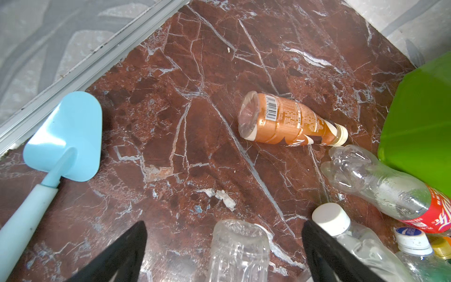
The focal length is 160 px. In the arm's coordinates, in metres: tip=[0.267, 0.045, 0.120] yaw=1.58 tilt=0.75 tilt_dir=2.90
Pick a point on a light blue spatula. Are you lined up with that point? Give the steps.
Light blue spatula: pixel (66, 136)
Going straight down, the gripper lands at: (203, 206)
Error right in the picture ~ -0.155 m
Error up in the picture ~ 0.073 m
Picture right, in the arm's axes = (cos(yaw), sin(yaw)) = (cos(1.58), sin(1.58)) = (-0.009, 1.000)
Picture up, in the arm's axes = (-sin(yaw), cos(yaw)) = (-1.000, -0.009)
Move = error right * picture right + error up * picture up = -0.155 * (-0.009, 1.000) + 0.073 * (-1.000, -0.009) = (-0.072, -0.156) m
Goal = tip + move = (0.267, 0.045) + (-0.072, -0.156) = (0.195, -0.111) m
Distance to move = sqrt((-0.072)**2 + (-0.156)**2) = 0.172 m
Lined up (within 0.02 m)? 0.172 >= 0.02, so no
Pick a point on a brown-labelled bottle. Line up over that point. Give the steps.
Brown-labelled bottle: pixel (288, 122)
Going straight down, the gripper lands at: (203, 206)
Error right in the picture ~ 0.090 m
Error up in the picture ~ 0.089 m
Picture right, in the arm's axes = (cos(yaw), sin(yaw)) = (cos(1.58), sin(1.58)) = (-0.009, 1.000)
Picture up, in the arm's axes = (-sin(yaw), cos(yaw)) = (-1.000, -0.009)
Move = error right * picture right + error up * picture up = 0.090 * (-0.009, 1.000) + 0.089 * (-1.000, -0.009) = (-0.090, 0.089) m
Goal = tip + move = (0.267, 0.045) + (-0.090, 0.089) = (0.177, 0.134) m
Distance to move = sqrt((-0.090)**2 + 0.089**2) = 0.127 m
Lined up to begin with (within 0.02 m)? 0.127 >= 0.02, so no
